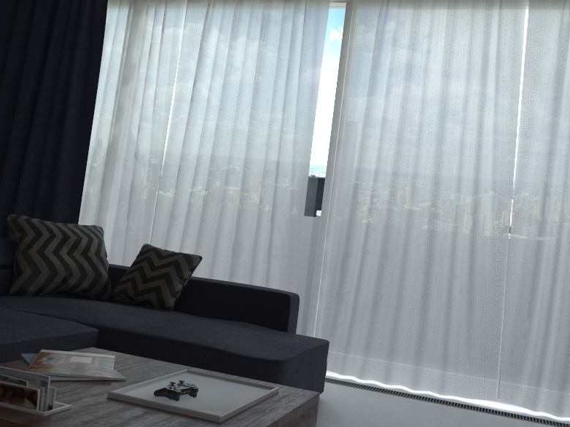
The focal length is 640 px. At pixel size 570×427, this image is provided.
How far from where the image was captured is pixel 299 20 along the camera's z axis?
4.38 m

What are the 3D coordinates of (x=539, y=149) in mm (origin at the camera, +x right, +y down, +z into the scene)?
(1525, -382, 3818)

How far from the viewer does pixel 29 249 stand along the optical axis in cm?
361

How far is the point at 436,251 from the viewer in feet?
12.9

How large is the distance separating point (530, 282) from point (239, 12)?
2.65 meters

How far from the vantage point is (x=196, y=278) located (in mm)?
3793

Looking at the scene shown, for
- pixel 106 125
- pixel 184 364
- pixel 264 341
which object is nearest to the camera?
pixel 184 364

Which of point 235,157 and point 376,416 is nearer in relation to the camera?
point 376,416

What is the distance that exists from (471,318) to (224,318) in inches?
56.5

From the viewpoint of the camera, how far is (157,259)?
377 centimetres

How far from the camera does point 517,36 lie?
12.7 feet

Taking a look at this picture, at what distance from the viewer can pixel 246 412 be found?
1630 millimetres

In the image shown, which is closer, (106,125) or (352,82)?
(352,82)

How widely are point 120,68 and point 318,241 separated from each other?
1.99m

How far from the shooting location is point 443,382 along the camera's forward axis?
3830 millimetres

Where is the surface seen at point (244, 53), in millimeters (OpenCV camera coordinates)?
(-287, -1134, 4502)

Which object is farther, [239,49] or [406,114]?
[239,49]

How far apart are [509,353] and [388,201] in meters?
1.12

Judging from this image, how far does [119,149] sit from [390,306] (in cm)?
230

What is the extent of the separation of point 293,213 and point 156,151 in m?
1.16

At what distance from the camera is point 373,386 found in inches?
154

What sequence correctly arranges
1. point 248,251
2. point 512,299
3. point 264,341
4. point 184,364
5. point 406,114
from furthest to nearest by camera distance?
point 248,251 → point 406,114 → point 512,299 → point 264,341 → point 184,364

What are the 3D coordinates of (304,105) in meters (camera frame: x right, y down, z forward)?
(0.13, -0.74, 4.35)
